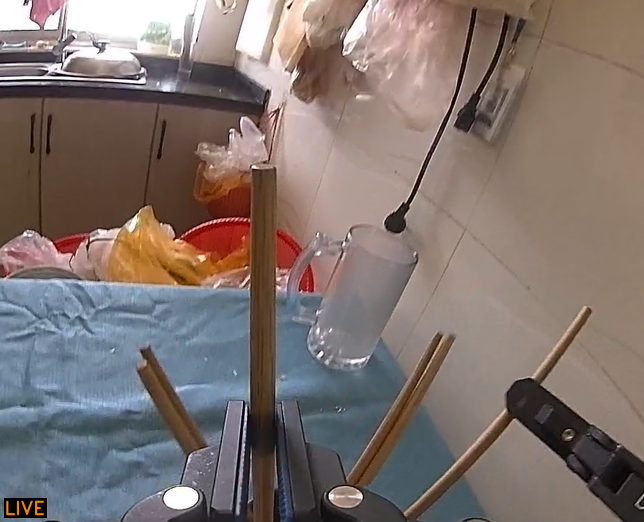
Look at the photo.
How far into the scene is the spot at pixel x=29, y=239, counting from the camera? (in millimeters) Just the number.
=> 710
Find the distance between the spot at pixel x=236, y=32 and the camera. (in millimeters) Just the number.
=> 1583
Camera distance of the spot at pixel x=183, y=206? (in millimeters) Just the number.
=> 1404
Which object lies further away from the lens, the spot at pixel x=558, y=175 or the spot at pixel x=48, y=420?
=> spot at pixel x=558, y=175
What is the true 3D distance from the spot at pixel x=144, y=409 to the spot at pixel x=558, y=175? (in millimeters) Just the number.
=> 515
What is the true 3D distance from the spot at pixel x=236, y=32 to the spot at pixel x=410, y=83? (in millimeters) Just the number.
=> 1293
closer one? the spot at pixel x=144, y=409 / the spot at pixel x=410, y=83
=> spot at pixel x=144, y=409
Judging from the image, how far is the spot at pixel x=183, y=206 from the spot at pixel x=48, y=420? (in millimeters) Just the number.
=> 1189
